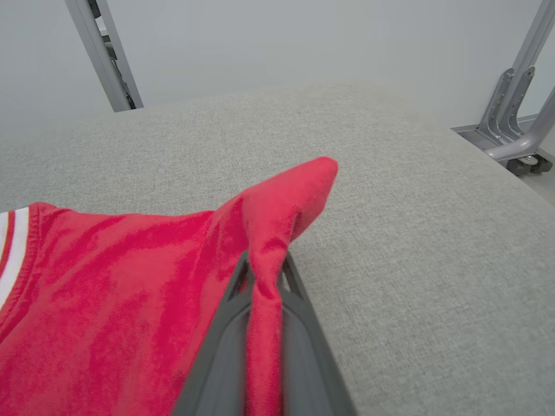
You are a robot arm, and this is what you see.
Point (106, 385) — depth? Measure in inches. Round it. approximately 4 inches
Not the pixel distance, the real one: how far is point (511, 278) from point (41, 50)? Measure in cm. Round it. approximately 77 centimetres
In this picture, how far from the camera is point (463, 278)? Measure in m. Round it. approximately 0.17 metres
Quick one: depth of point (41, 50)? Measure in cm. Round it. approximately 53 centimetres
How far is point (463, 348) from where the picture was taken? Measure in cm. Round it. approximately 14 centimetres
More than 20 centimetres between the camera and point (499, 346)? nope
